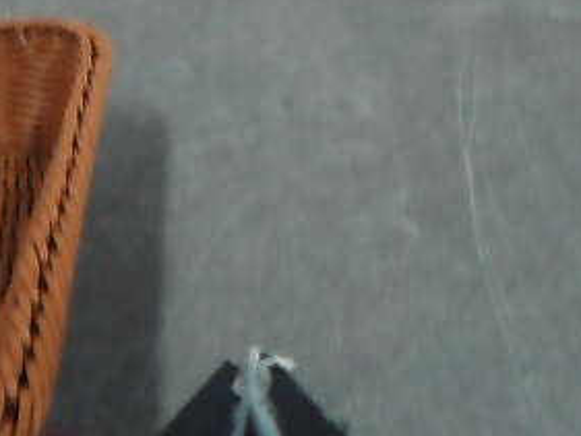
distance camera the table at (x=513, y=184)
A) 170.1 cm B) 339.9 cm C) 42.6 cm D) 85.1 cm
C
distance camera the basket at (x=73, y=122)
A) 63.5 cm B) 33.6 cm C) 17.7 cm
B
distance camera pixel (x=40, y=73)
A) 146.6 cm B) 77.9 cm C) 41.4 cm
C
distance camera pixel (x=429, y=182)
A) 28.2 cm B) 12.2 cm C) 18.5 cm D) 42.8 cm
D
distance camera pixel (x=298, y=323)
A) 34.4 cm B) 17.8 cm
A
